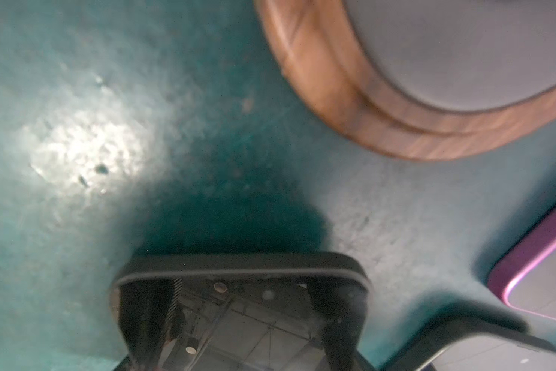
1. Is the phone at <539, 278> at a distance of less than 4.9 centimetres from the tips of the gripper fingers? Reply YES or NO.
NO
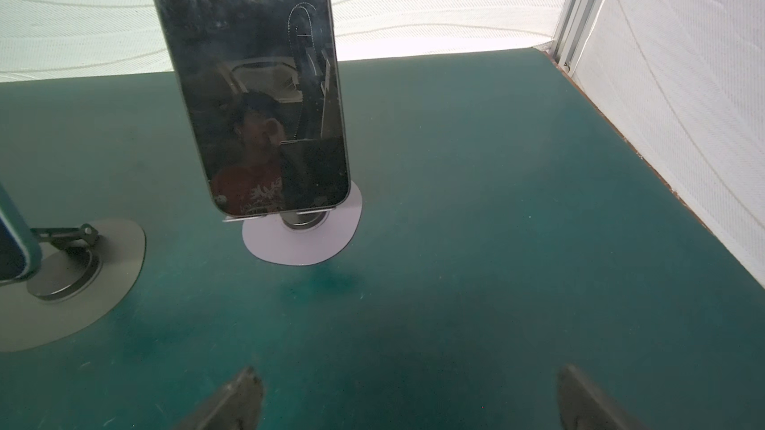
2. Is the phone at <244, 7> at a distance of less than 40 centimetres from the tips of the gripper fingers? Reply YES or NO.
YES
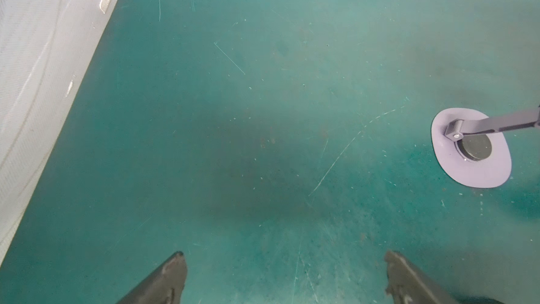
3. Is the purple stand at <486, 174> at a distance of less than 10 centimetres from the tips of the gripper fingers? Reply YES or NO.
NO
